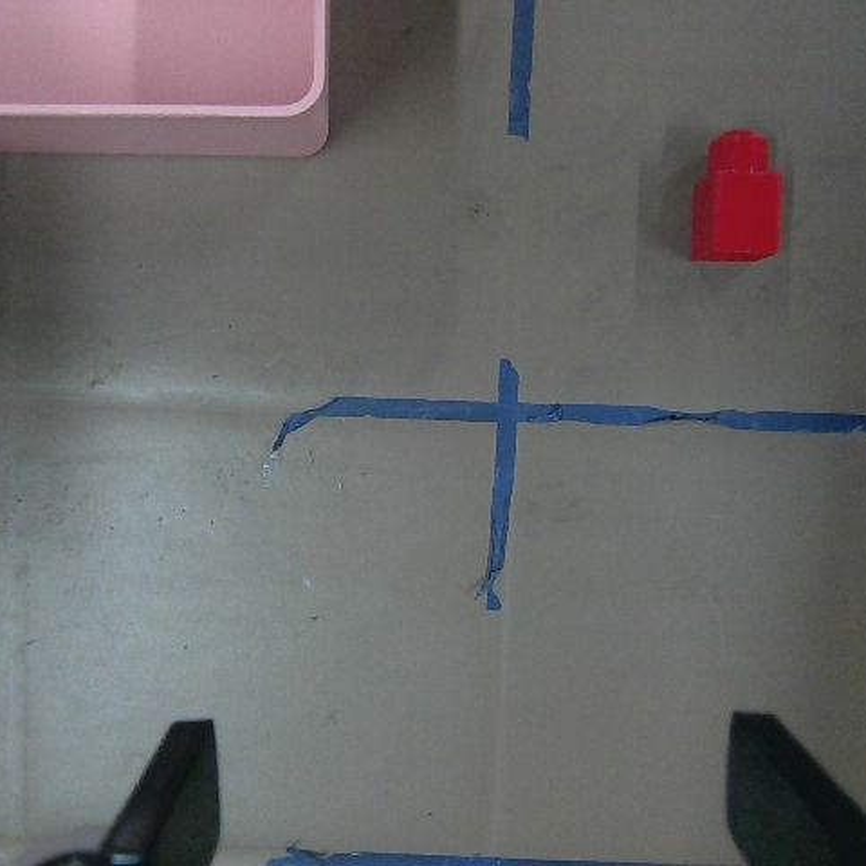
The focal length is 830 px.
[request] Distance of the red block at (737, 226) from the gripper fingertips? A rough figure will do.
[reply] 12 in.
